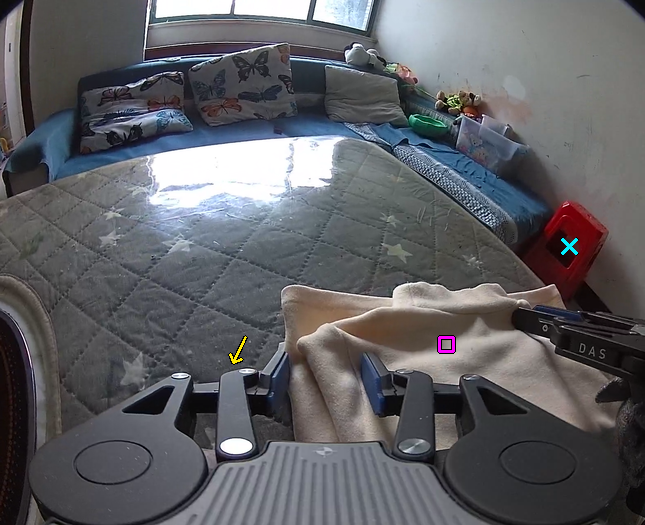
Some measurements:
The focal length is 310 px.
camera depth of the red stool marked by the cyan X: 1200mm
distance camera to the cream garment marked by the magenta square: 181mm
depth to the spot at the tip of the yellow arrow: 168mm
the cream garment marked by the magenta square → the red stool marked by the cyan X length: 1587mm
